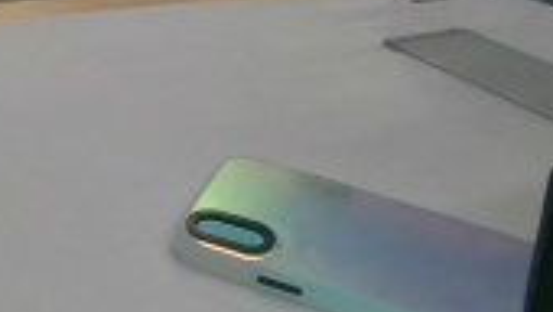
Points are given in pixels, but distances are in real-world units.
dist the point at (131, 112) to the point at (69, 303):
15 cm
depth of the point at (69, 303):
22 cm
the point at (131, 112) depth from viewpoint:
35 cm
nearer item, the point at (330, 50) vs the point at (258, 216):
the point at (258, 216)
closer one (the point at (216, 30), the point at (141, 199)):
the point at (141, 199)
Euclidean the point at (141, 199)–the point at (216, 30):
23 cm
